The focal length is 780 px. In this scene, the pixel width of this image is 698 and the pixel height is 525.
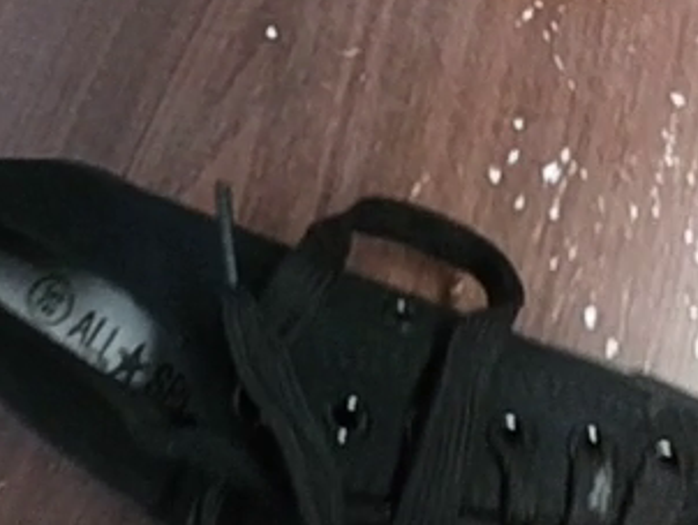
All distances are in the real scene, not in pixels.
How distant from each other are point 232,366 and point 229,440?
0.046ft

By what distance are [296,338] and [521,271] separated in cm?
7.5

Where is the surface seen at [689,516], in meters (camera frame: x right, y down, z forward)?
(0.066, 0.050, 0.137)

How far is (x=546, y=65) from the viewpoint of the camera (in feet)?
0.69

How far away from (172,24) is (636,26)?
14.0cm

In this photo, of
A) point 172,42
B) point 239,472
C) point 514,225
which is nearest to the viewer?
point 239,472

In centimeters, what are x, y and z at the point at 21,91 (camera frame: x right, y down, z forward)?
(-10.4, -5.4, 22.9)

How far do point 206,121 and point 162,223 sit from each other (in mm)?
64

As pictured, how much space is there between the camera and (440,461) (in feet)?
0.45

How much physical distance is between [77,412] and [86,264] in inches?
1.32

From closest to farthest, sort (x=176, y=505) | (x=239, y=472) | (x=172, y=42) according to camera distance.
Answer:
1. (x=239, y=472)
2. (x=176, y=505)
3. (x=172, y=42)

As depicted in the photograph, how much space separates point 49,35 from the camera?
0.23 metres

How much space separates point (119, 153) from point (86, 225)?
6.6cm

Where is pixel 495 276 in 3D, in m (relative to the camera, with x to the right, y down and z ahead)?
(0.034, 0.003, 0.179)

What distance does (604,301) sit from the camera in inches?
7.68

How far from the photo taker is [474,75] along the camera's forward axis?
21.3 cm

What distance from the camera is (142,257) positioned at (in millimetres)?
157

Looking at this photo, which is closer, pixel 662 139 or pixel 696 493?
pixel 696 493

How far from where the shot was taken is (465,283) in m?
0.20

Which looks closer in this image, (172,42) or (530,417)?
(530,417)

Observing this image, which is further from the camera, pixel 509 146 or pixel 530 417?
pixel 509 146

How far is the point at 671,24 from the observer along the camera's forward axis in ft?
0.69

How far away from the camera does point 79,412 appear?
6.34 inches
